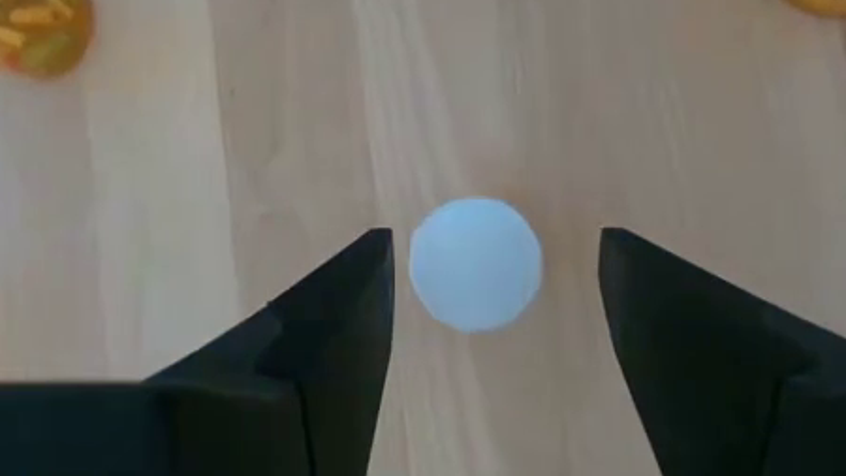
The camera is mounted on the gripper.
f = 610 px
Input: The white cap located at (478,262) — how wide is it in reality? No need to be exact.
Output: 3 cm
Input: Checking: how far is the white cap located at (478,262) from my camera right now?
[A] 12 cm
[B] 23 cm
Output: A
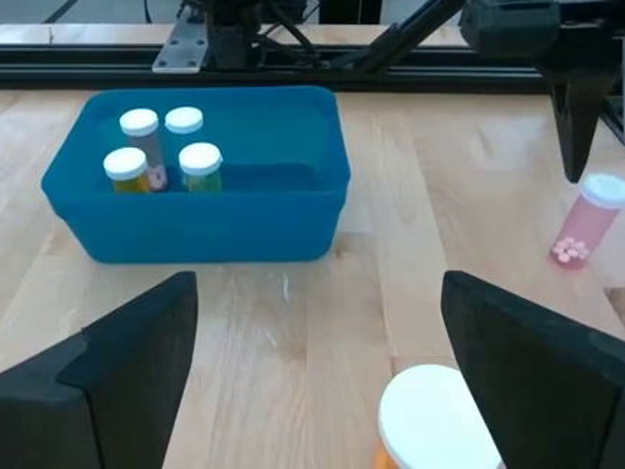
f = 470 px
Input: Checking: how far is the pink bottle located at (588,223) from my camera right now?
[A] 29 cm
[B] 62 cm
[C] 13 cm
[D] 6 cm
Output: A
